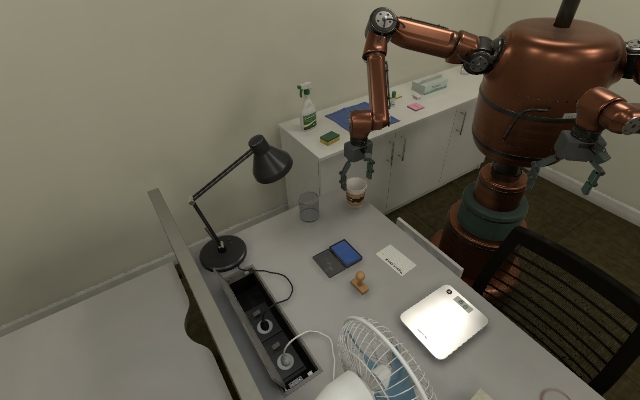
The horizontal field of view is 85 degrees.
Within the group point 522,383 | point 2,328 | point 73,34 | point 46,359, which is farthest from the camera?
point 2,328

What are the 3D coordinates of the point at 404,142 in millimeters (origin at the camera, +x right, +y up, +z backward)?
(497, 338, -2074)

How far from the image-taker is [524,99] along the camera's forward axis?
3.978 feet

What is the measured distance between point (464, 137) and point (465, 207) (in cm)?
97.6

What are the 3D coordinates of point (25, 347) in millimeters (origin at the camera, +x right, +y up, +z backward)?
(-868, -435, -1039)

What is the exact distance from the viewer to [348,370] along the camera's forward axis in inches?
26.74

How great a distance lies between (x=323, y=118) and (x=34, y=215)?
153.5 centimetres

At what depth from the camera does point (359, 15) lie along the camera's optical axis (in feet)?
6.63

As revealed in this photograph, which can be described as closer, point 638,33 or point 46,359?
point 46,359

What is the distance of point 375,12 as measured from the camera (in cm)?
122.8

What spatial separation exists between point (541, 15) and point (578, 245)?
156.4 cm

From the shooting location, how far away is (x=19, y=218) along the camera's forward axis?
1.60 metres

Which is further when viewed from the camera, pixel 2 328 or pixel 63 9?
pixel 2 328

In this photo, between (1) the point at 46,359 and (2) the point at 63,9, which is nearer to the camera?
(1) the point at 46,359

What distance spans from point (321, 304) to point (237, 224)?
1357 mm

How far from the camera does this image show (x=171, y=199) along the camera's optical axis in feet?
6.50

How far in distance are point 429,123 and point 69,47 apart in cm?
184.2

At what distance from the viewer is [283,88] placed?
1999 mm

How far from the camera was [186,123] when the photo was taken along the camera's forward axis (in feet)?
5.89

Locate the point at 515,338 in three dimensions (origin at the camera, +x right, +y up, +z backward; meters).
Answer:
(0.566, -0.401, -1.020)

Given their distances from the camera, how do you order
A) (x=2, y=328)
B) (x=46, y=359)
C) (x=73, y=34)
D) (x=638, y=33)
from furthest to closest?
(x=638, y=33)
(x=2, y=328)
(x=73, y=34)
(x=46, y=359)

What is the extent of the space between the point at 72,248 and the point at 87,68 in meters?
0.93

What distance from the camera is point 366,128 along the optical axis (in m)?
1.21
